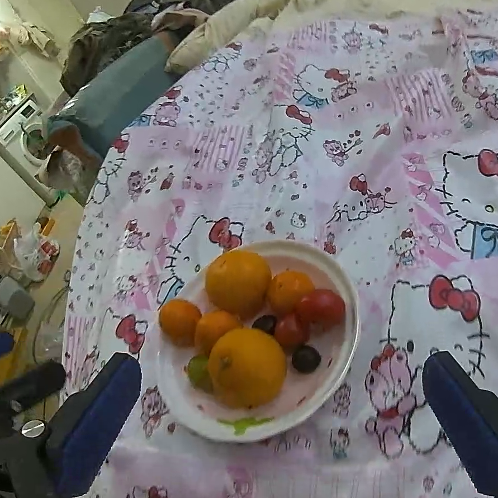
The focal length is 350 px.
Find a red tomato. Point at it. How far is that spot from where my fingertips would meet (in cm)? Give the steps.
Where the fingertips would meet: pixel (284, 353), depth ≈ 12.9 cm
Red tomato: pixel (321, 308), depth ≈ 27.0 cm
Forward = object depth − fingertip depth = 27.0 − 12.9 = 14.1 cm
Right of the fingertips ≈ 3.0 cm
Down from the fingertips ≈ 0.3 cm
Total distance = √(forward² + right² + down²) = √(14.1² + 3.0² + 0.3²) = 14.4 cm
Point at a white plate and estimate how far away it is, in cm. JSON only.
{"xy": [302, 394], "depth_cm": 25.5}
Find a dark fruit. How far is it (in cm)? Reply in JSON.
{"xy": [306, 359], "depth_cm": 26.8}
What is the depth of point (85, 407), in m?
0.076
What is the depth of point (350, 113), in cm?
44.6
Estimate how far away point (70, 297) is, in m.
0.444
